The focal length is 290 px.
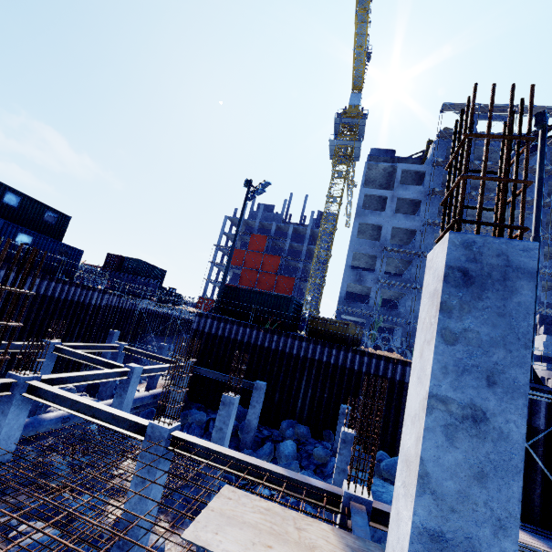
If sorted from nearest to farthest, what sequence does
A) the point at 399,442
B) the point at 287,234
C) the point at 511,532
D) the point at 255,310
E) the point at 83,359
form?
the point at 511,532 < the point at 83,359 < the point at 399,442 < the point at 255,310 < the point at 287,234

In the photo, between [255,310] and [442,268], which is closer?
[442,268]

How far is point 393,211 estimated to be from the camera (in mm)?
36421

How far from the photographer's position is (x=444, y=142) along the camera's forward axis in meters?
37.2

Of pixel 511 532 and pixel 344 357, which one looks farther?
pixel 344 357

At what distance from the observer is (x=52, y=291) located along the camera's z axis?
19203mm

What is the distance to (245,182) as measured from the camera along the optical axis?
23.8 meters

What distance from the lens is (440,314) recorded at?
7.13 ft

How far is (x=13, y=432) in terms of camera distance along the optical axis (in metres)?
8.66

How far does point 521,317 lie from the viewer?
206 centimetres

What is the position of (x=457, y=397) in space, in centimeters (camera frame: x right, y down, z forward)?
(127, 85, 202)

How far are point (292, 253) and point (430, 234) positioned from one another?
36.0 m

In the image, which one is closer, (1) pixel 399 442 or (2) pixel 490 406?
(2) pixel 490 406

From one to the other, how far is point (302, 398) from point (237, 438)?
4.57m

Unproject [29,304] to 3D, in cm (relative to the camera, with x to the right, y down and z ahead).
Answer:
(-1500, 173, 1789)

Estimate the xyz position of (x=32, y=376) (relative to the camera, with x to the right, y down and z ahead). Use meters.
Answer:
(-7.41, 3.06, 8.92)

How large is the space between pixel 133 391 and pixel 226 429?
16.3 ft

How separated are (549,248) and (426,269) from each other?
42675 mm

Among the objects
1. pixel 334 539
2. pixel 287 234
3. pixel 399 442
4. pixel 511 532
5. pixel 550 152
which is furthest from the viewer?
pixel 287 234

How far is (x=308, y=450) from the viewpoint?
16187 millimetres

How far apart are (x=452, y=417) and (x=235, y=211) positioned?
74.2 meters

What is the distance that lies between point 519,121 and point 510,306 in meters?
1.76

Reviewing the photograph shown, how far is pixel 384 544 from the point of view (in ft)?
32.5
